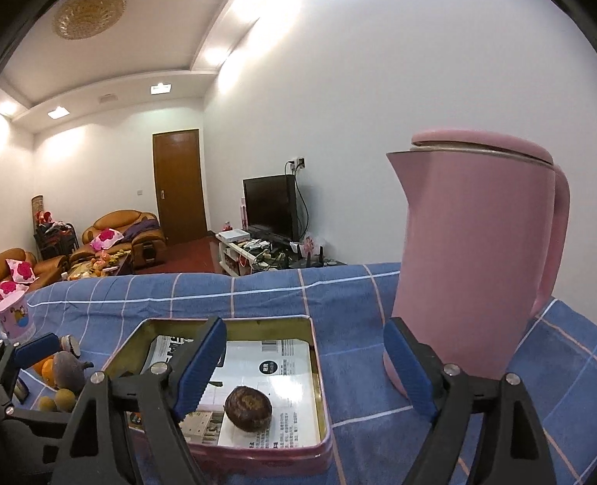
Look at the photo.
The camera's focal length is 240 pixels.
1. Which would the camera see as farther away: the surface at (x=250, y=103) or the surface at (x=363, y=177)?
surface at (x=250, y=103)
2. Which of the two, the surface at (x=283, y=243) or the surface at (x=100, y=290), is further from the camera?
surface at (x=283, y=243)
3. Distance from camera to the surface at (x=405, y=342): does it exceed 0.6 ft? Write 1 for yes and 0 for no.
0
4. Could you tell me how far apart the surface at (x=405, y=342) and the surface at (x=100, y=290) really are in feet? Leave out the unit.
1.4
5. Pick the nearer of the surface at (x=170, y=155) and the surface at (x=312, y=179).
surface at (x=312, y=179)
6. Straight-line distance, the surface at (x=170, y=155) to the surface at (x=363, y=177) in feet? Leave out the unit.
12.7
